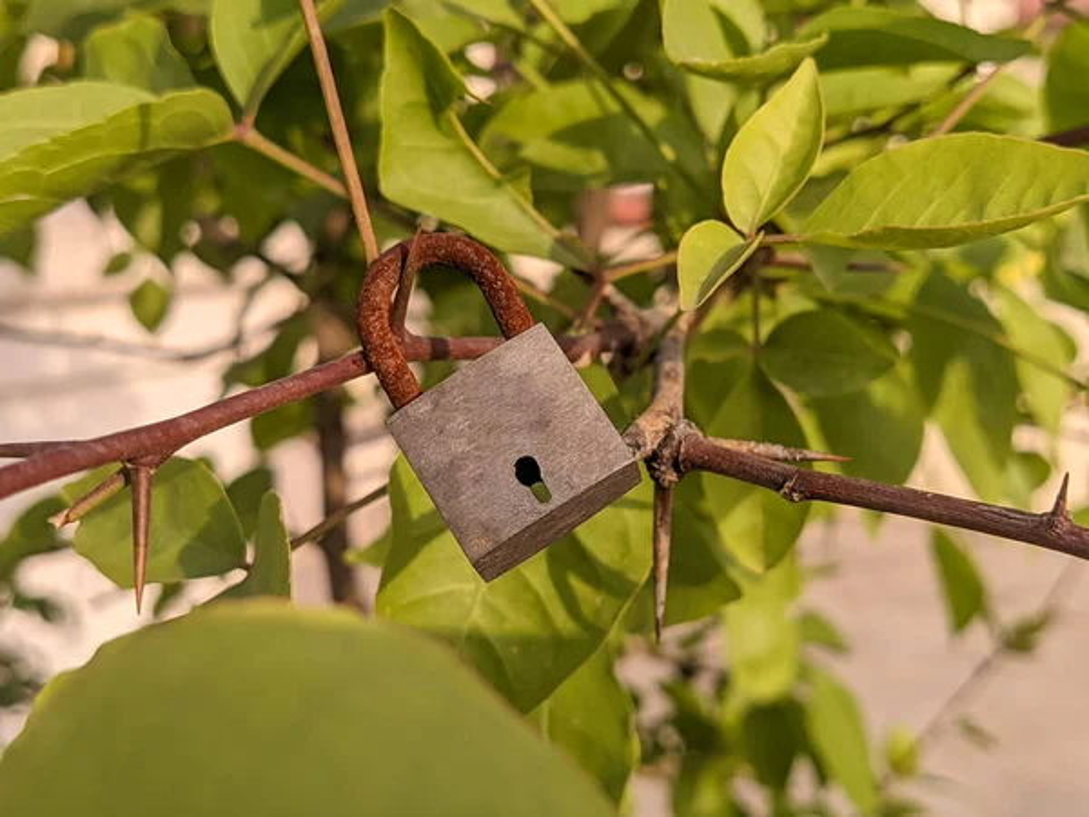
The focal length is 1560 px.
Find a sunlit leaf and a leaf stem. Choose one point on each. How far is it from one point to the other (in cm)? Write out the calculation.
Sunlit leaf: pixel (449, 153), depth ≈ 30.1 cm
Leaf stem: pixel (289, 160), depth ≈ 31.7 cm
Offset across the image ≈ 3.3 cm
Depth offset = 31.7 − 30.1 = 1.6 cm
Total distance = √(offset across the image² + depth offset²) = √(3.3² + 1.6²) = 3.7 cm
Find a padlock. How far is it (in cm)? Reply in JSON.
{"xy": [496, 422], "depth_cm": 24.0}
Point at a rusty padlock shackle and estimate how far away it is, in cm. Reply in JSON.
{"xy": [385, 291], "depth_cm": 24.3}
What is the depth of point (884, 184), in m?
0.256
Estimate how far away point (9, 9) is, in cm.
40.7
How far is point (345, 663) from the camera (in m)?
0.161
